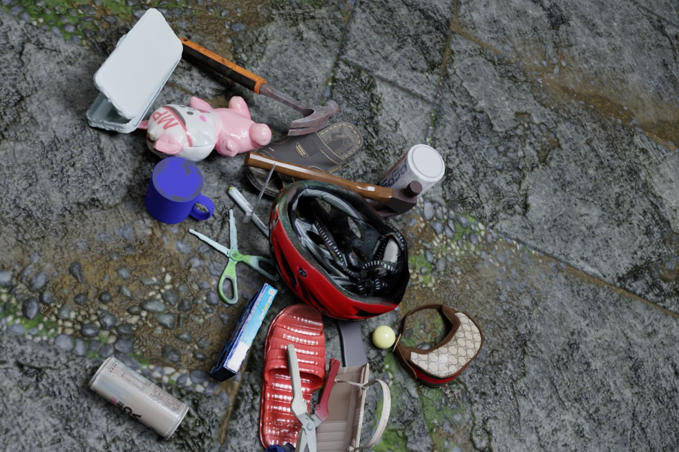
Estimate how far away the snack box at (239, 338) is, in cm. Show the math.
Edges: (270, 285), (219, 381)
Real span across the view ≈ 16.8 cm
Span in the image = sqrt((270 - 219)^2 + (381 - 285)^2) = 109 px
Focal length ≈ 630 px
Depth = focal length * real span / span in the image = 630 * 16.8 / 109 = 97.1 cm
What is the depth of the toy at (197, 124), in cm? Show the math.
Edges: (146, 141), (268, 125)
Real span across the view ≈ 21.0 cm
Span in the image = sqrt((268 - 146)^2 + (141 - 125)^2) = 123 px
Depth = focal length * real span / span in the image = 630 * 21.0 / 123 = 107.6 cm
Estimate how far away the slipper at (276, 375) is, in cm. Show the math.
Edges: (300, 303), (289, 443)
Real span across the view ≈ 22.3 cm
Span in the image = sqrt((300 - 289)^2 + (443 - 303)^2) = 140 px
Depth = focal length * real span / span in the image = 630 * 22.3 / 140 = 100.3 cm
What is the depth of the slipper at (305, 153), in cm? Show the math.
Edges: (247, 179), (361, 134)
Real span across the view ≈ 22.5 cm
Span in the image = sqrt((361 - 247)^2 + (179 - 134)^2) = 123 px
Depth = focal length * real span / span in the image = 630 * 22.5 / 123 = 115.2 cm
